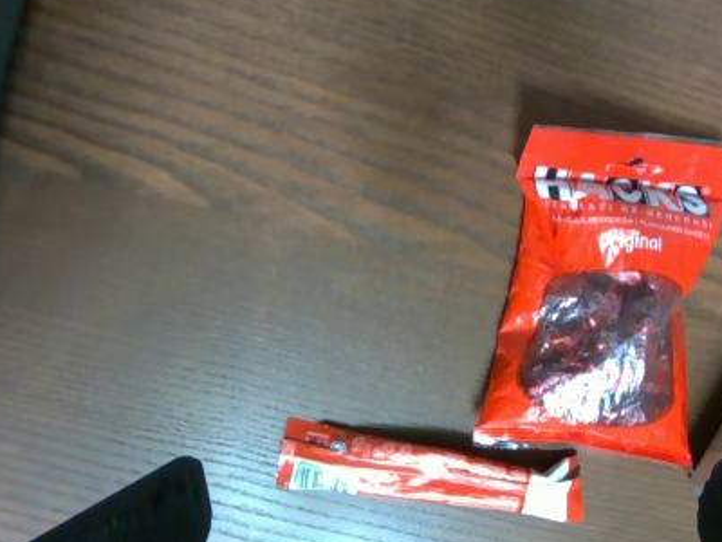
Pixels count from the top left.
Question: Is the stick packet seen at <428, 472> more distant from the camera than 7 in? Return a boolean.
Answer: True

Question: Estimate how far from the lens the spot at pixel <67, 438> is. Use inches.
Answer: 11.8

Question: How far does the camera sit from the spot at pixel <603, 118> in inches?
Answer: 11.6

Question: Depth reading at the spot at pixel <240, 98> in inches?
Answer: 11.7

